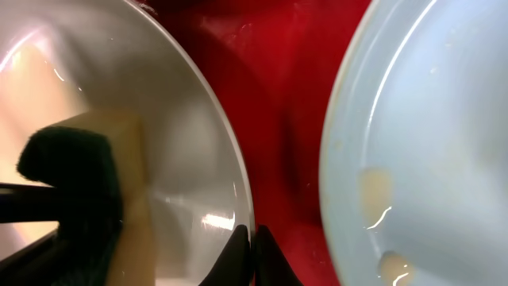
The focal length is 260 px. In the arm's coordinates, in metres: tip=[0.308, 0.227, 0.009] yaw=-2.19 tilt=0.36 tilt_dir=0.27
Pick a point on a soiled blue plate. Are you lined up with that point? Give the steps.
Soiled blue plate: at (429, 159)
Where the gripper would land: (262, 215)
Offset right in the picture ≈ 0.058 m
Offset up in the picture ≈ 0.030 m
Picture right, in the arm's axes = (cos(yaw), sin(yaw)) = (cos(-2.19), sin(-2.19)) = (-0.580, -0.814)
Picture up, in the arm's axes = (-sin(yaw), cos(yaw)) = (0.814, -0.580)
Move = offset right × picture right + offset up × picture up = 0.058 × (-0.580, -0.814) + 0.030 × (0.814, -0.580) = (-0.009, -0.065) m
Goal = tip + move = (0.308, 0.227) + (-0.009, -0.065) = (0.299, 0.162) m
Distance to move = √((-0.009)² + (-0.065)²) = 0.066 m
Lined up (within 0.02 m)? 0.066 ≥ 0.02, so no
